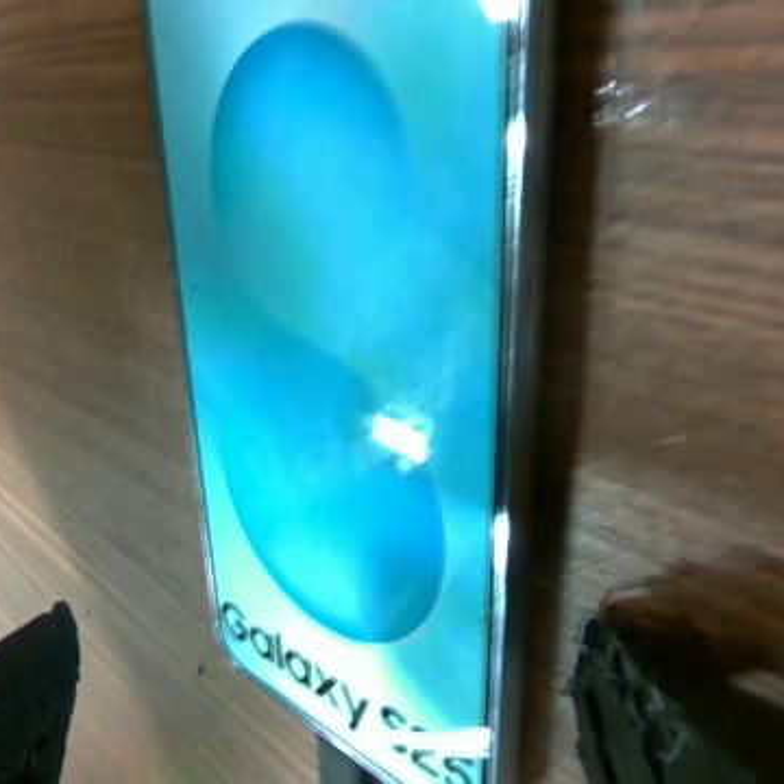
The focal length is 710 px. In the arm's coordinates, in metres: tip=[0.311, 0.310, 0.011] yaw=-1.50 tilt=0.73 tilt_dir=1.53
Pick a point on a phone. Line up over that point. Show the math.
Phone: at (349, 112)
Going straight down, the gripper lands at: (396, 598)
Error right in the image ≈ -0.010 m
Error up in the image ≈ 0.067 m
Image right, in the arm's axes = (cos(yaw), sin(yaw)) = (cos(-1.50), sin(-1.50)) = (0.071, -0.997)
Image up, in the arm's axes = (-sin(yaw), cos(yaw)) = (0.997, 0.071)
Move = error right · image right + error up · image up = -0.010 · (0.071, -0.997) + 0.067 · (0.997, 0.071) = (0.066, 0.015) m
New position = tip + move = (0.311, 0.310) + (0.066, 0.015) = (0.377, 0.325) m
Distance to move = √(0.066² + 0.015²) = 0.068 m
Lined up already (within 0.02 m)? 0.068 ≥ 0.02, so no
